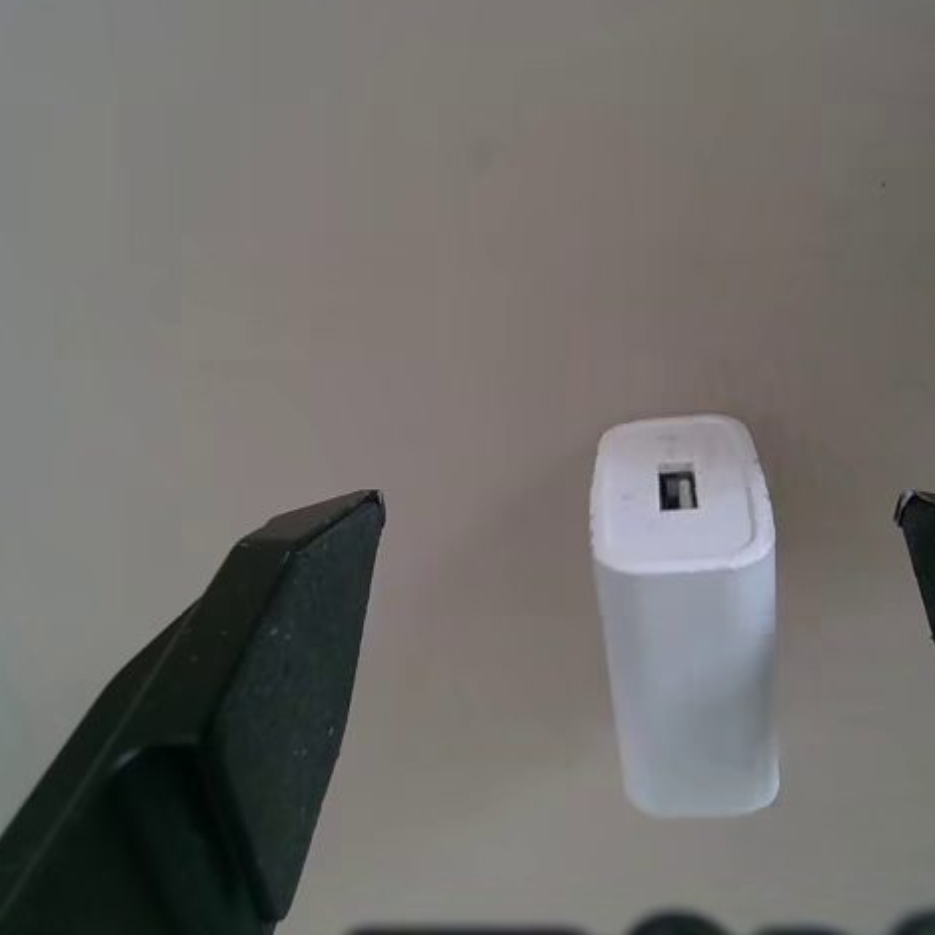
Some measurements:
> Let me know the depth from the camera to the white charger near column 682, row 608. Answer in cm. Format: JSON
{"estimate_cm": 9.9}
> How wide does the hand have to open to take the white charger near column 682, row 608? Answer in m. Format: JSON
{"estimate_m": 0.023}
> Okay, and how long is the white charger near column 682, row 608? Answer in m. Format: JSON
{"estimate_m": 0.059}
